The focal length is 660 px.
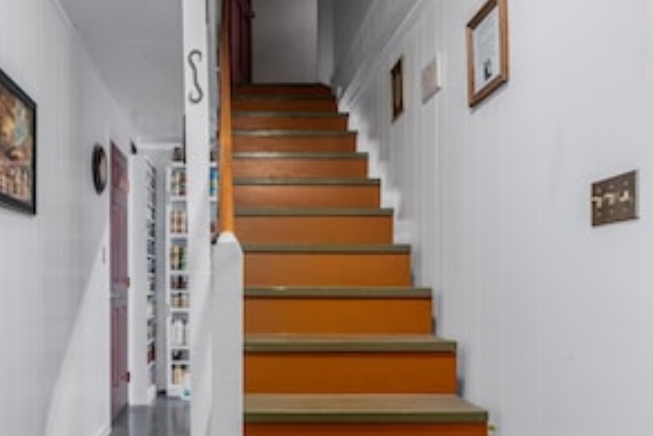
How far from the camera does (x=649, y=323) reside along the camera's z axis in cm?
155

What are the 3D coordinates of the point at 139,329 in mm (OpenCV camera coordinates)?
(-1687, 1006, 5670)

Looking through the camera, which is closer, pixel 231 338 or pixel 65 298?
pixel 231 338

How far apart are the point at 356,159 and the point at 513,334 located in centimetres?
199

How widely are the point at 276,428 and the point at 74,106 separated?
2298mm

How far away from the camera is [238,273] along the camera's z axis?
1.83 m

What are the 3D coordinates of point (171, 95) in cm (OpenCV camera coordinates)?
(-114, -87, 476)

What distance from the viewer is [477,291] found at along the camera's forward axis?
8.15ft

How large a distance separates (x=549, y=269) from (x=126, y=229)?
14.0ft

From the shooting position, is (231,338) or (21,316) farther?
(21,316)

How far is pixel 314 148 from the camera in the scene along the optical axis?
4.27m

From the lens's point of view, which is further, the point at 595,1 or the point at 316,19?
the point at 316,19

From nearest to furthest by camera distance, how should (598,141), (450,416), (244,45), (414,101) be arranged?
(598,141)
(450,416)
(414,101)
(244,45)

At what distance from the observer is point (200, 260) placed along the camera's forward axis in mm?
2593

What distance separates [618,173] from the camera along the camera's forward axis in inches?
66.7

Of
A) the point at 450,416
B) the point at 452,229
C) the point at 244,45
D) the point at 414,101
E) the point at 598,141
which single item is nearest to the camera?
the point at 598,141

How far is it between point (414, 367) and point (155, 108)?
3.32m

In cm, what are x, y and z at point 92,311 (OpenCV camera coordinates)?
(-151, 60, 403)

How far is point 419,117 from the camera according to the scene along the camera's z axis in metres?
3.21

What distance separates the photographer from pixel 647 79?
5.26 feet

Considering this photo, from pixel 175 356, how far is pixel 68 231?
121 inches

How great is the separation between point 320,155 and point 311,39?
89.0 inches

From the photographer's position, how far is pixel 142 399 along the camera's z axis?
558 cm
